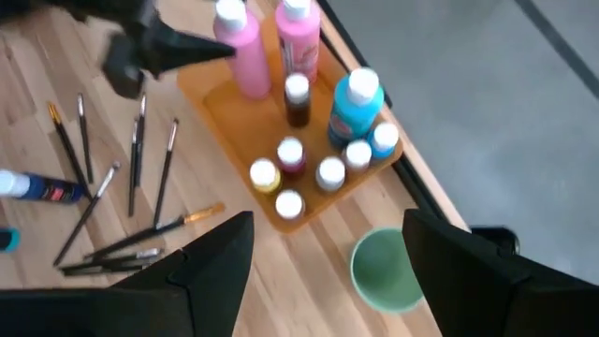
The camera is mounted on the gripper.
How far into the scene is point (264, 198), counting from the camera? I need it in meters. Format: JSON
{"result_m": 0.385}

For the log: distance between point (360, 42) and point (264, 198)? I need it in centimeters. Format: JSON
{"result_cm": 124.4}

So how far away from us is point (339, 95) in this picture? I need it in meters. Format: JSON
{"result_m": 0.302}

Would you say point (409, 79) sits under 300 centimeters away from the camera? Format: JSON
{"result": true}

